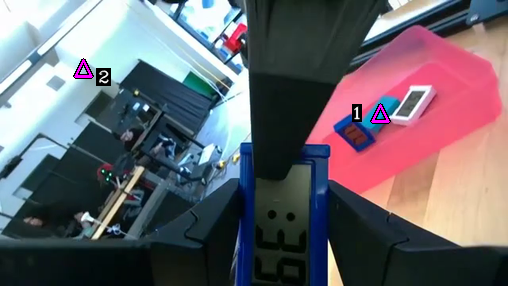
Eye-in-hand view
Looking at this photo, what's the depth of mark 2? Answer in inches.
The camera is 167.9 inches from mark 2.
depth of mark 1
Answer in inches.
16.1 inches or so.
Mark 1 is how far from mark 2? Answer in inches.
Approximately 200.6 inches.
